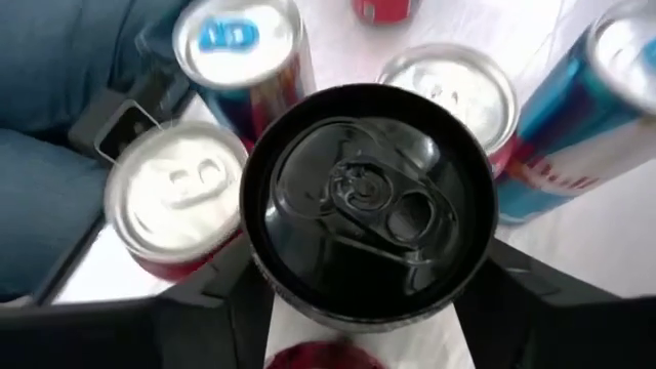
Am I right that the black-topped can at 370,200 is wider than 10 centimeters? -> no
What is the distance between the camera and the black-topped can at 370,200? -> Around 8.0 centimeters.
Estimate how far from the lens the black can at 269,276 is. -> Roughly 7.5 centimeters from the viewpoint.
